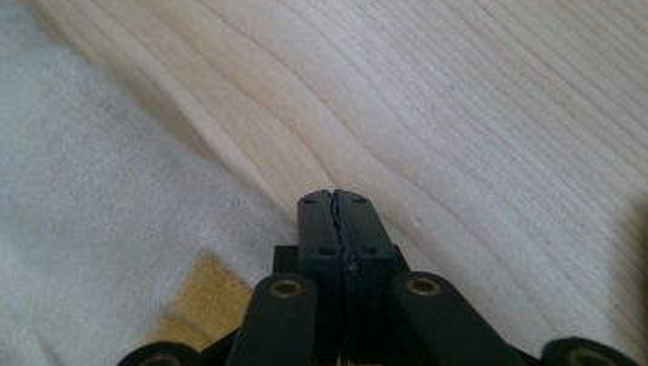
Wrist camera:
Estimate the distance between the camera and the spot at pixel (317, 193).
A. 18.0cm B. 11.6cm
B
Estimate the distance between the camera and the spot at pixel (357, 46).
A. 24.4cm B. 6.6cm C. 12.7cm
C
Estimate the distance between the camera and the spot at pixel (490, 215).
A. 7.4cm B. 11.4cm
B
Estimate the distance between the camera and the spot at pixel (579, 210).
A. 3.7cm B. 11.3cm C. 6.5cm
B
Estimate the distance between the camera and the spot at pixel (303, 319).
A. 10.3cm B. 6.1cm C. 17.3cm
B
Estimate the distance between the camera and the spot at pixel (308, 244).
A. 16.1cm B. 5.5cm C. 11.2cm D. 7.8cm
D
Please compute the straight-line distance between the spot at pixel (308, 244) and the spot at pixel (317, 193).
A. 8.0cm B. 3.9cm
B
